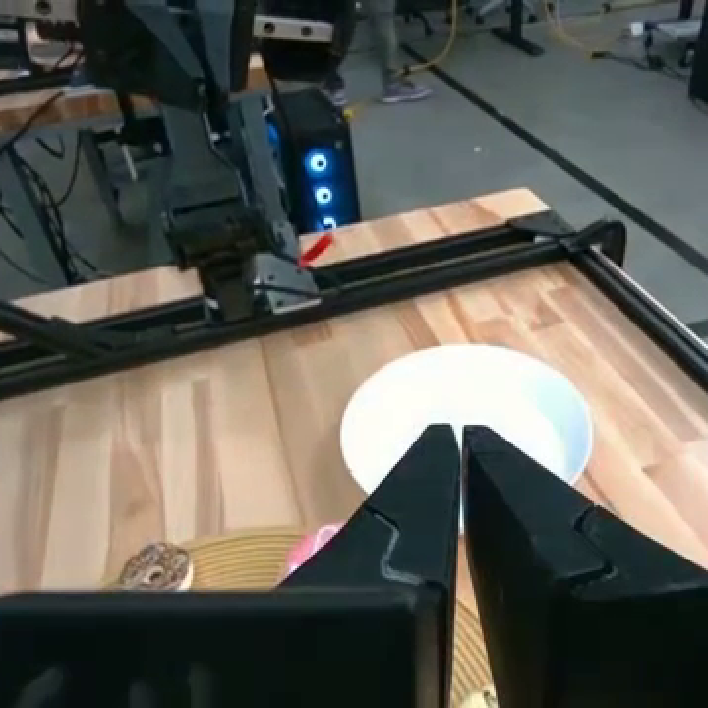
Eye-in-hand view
The sideways and vertical offset from the gripper's axis to the chocolate donut at (160, 567) is 177 millimeters left and 230 millimeters down.
Along the gripper's pointing direction, the chocolate donut at (160, 567) lies ahead of the fingertips by 254 millimeters.
